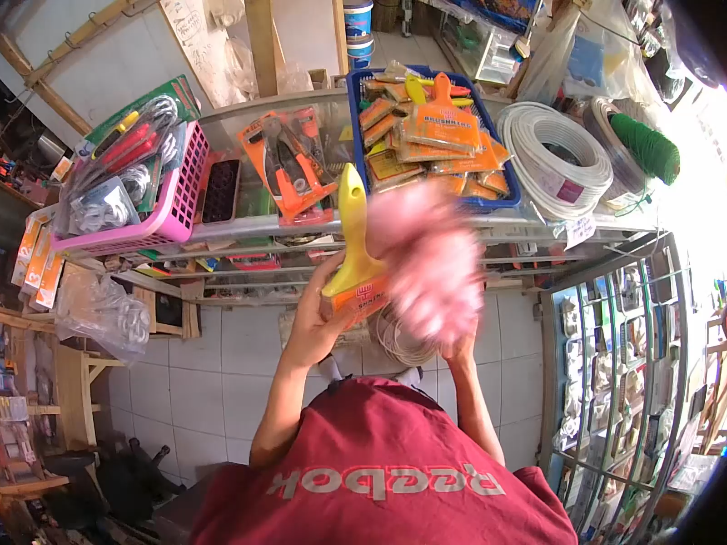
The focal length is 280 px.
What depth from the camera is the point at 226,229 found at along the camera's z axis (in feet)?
1.55

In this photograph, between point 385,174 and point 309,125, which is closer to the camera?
point 385,174

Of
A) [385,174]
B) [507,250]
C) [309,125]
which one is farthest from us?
[507,250]

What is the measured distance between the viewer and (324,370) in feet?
4.53

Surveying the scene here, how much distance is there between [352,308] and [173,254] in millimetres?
638

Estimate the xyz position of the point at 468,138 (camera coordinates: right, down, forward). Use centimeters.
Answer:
(14.6, -18.1, 32.8)

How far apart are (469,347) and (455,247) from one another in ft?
0.78

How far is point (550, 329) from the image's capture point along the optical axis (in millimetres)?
1368

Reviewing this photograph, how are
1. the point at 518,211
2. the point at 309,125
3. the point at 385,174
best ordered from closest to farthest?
1. the point at 385,174
2. the point at 518,211
3. the point at 309,125

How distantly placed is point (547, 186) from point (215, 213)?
0.67m

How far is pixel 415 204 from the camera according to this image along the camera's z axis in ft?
0.73

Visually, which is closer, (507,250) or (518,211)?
(518,211)

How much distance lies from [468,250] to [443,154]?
172 millimetres

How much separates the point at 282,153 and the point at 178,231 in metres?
0.24

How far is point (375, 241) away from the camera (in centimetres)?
21.9

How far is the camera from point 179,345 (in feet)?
4.69

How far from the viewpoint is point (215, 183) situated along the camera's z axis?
55.7cm

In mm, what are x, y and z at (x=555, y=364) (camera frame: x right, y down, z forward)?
(1146, 528, 1283)

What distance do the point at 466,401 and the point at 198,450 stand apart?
1.72 meters

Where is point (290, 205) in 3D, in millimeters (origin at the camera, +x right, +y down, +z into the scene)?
(-115, -107, 425)

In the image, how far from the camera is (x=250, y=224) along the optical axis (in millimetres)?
472

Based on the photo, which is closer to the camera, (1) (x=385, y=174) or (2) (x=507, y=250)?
(1) (x=385, y=174)

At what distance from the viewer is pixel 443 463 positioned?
0.771ft
